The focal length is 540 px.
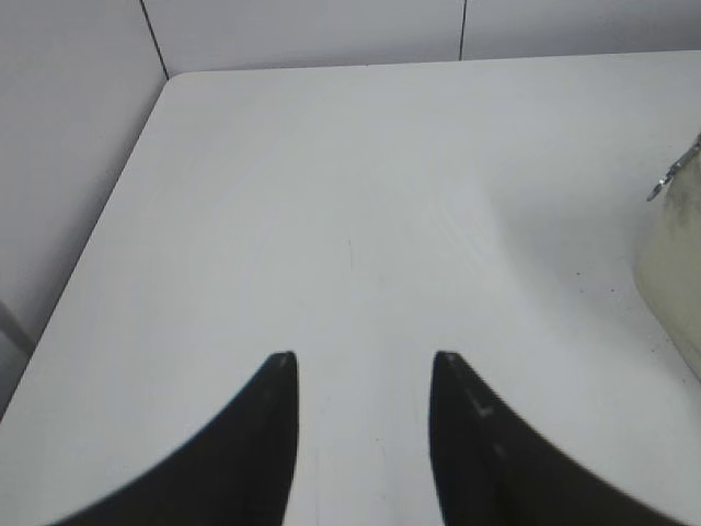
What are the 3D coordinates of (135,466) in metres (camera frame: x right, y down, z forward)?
(-0.144, 0.148, 0.363)

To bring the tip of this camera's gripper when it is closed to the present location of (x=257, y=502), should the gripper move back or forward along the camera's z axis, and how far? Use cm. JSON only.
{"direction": "back", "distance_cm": 4.0}

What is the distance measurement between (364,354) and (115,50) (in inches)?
17.43

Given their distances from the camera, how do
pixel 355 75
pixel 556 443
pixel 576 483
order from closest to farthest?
pixel 576 483 < pixel 556 443 < pixel 355 75

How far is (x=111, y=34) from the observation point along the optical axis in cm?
59.1

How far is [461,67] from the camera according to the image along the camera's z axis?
68.3 centimetres

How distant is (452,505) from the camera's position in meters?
0.10

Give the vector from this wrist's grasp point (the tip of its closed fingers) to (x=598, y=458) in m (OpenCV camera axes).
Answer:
(0.157, 0.102, 0.231)

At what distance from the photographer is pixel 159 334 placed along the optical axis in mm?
433

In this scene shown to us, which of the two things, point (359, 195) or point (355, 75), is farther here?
point (355, 75)

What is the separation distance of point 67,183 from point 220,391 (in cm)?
26.6

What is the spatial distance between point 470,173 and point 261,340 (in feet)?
0.89

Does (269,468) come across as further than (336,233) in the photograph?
No

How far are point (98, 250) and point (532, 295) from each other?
0.39m

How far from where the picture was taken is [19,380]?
44.6 centimetres

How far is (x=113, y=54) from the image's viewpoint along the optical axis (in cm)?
59.6

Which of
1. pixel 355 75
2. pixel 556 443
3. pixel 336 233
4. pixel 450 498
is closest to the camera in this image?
pixel 450 498

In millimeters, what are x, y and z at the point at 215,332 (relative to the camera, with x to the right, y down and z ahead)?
(-108, 70, 432)

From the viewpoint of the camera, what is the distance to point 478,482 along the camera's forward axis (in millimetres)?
80

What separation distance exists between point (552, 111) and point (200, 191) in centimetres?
39.6

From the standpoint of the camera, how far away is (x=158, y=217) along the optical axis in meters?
0.53

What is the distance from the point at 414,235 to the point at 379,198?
5.9 centimetres

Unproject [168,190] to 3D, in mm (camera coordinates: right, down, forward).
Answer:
(-187, -56, 555)

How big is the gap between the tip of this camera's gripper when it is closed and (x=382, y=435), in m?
0.27

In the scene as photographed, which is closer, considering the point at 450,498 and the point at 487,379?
the point at 450,498

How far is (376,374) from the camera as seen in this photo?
1.307 ft

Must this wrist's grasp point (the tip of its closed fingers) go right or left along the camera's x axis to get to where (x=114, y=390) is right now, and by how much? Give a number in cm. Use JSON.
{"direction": "left", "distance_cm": 17.7}
